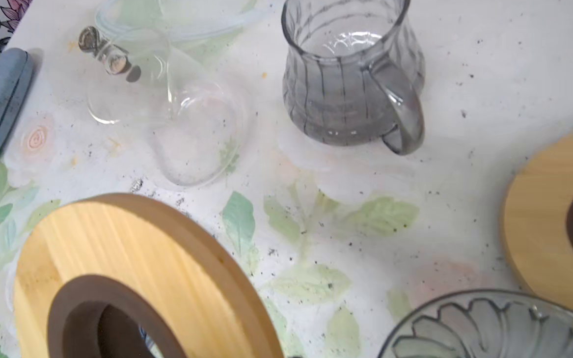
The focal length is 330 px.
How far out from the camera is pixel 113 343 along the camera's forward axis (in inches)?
4.31

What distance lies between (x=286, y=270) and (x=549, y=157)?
0.184 meters

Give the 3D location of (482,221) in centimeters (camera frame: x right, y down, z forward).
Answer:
(13.2, 2.8, 25.2)

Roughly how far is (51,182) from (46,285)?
33.6 centimetres

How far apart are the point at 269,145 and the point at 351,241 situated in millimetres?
107

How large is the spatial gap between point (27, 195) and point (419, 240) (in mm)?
425

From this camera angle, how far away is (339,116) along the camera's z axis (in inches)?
9.86

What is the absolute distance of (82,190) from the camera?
13.46 inches

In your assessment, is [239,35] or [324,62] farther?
[239,35]

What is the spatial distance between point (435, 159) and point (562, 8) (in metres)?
0.140

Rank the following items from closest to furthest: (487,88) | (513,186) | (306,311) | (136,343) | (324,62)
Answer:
(136,343) → (324,62) → (513,186) → (306,311) → (487,88)

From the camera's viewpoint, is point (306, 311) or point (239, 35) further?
point (239, 35)

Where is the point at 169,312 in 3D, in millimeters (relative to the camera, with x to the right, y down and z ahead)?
(-30, 31, 78)

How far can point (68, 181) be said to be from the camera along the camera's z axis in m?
0.351

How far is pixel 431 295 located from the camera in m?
0.245

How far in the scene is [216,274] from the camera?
0.075m

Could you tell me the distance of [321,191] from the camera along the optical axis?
28.2cm

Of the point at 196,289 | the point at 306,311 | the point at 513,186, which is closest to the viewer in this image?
the point at 196,289

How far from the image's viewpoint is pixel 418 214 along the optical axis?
0.861 feet

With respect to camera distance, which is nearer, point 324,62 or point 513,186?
point 324,62

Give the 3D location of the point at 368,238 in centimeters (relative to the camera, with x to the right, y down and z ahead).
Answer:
(6.0, 4.3, 26.4)

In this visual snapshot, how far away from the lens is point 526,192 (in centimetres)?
22.9

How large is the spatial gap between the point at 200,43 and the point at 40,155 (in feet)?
0.790
